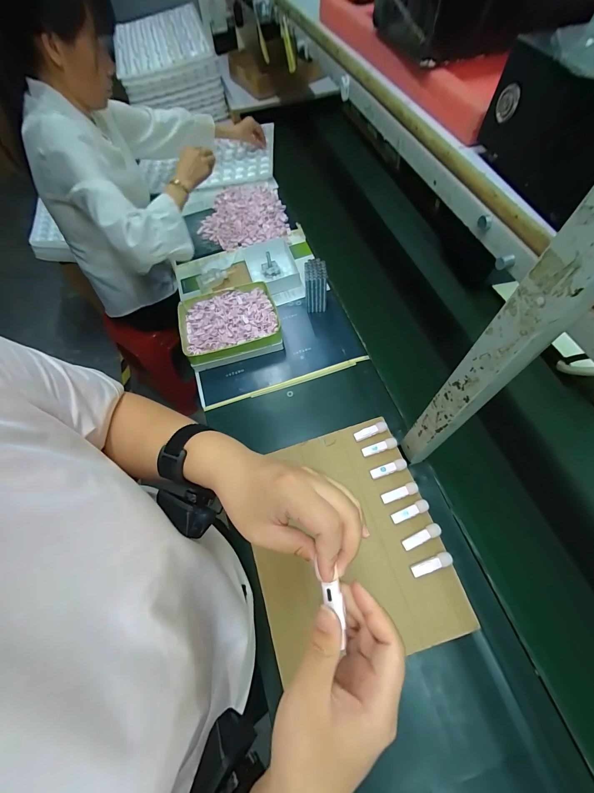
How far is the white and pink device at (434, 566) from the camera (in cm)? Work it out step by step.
Edge pixels: (412, 573), (451, 556)
True size ≈ 6.7 cm
Apparent size = √((451 - 412)² + (573 - 556)²) = 43 px
Focal length ≈ 310 px
Depth = focal length · true size / apparent size = 310 · 6.7 / 43 = 48.3 cm
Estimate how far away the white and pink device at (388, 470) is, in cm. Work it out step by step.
Edge pixels: (370, 476), (406, 462)
True size ≈ 6.7 cm
Apparent size = √((406 - 370)² + (476 - 462)²) = 39 px
Depth = focal length · true size / apparent size = 310 · 6.7 / 39 = 53.3 cm
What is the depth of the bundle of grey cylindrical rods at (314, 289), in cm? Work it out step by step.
Edge pixels: (315, 258), (316, 313)
True size ≈ 13.8 cm
Apparent size = √((316 - 315)² + (313 - 258)²) = 55 px
Depth = focal length · true size / apparent size = 310 · 13.8 / 55 = 77.8 cm
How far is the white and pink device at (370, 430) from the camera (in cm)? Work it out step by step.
Edge pixels: (354, 437), (386, 424)
True size ≈ 6.6 cm
Apparent size = √((386 - 354)² + (437 - 424)²) = 35 px
Depth = focal length · true size / apparent size = 310 · 6.6 / 35 = 58.5 cm
